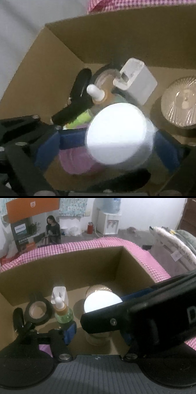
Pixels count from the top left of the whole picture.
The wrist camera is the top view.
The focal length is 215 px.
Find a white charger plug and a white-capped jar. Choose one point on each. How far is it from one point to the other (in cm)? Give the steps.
White charger plug: pixel (135, 78), depth ≈ 26.2 cm
White-capped jar: pixel (117, 135), depth ≈ 13.7 cm
Offset in the image plane ≈ 4.7 cm
Depth offset = 26.2 - 13.7 = 12.5 cm
Straight-line distance = sqrt(offset in the image plane^2 + depth offset^2) = sqrt(4.7^2 + 12.5^2) = 13.4 cm
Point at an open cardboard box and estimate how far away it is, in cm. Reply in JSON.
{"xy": [167, 35], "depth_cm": 23.8}
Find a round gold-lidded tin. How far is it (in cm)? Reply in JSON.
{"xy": [187, 101], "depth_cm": 21.4}
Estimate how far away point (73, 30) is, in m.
0.314
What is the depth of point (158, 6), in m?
0.207
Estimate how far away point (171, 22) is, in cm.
21.7
